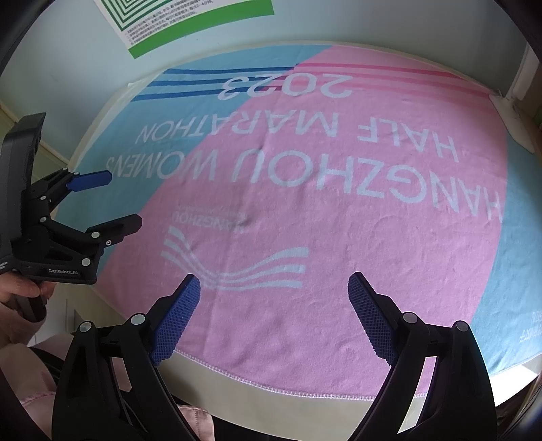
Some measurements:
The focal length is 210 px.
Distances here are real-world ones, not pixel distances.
**Kindly provide the distance between the spot at pixel (151, 269) and the spot at pixel (174, 370). Use a full sentence.**
A straight line from the spot at pixel (151, 269) to the spot at pixel (174, 370) would be 12.7 cm long.

**how about the spot at pixel (309, 249), is it farther than 10 cm from the camera
Answer yes or no.**
yes

**60 cm — is the spot at pixel (405, 74) closer than that to the camera? Answer yes or no.**
yes

**Range to the spot at pixel (151, 269)? Use a full sentence.**
Measured from the camera, the spot at pixel (151, 269) is 21.9 cm away.

